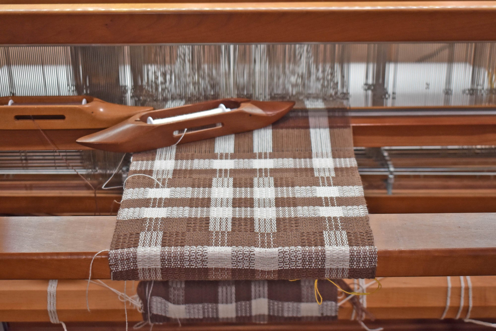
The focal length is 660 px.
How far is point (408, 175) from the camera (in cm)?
100.1
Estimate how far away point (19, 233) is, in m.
0.775
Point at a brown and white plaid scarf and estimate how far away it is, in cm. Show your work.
Position in the image: (248, 207)
Endpoints: (115, 227), (361, 192)
Span in the image = √((361 − 115)² + (227 − 192)²) = 248 px
Real span ≈ 29.0 cm
Distance = focal length × real span / span in the image = 660 × 29.0 / 248 = 77.2 cm
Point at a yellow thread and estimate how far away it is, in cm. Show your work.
Position in the image: (340, 289)
Endpoints: (290, 281), (382, 286)
Span in the image = √((382 − 290)² + (286 − 281)²) = 92 px
Real span ≈ 11.2 cm
Distance = focal length × real span / span in the image = 660 × 11.2 / 92 = 80.3 cm
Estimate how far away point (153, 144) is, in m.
0.866
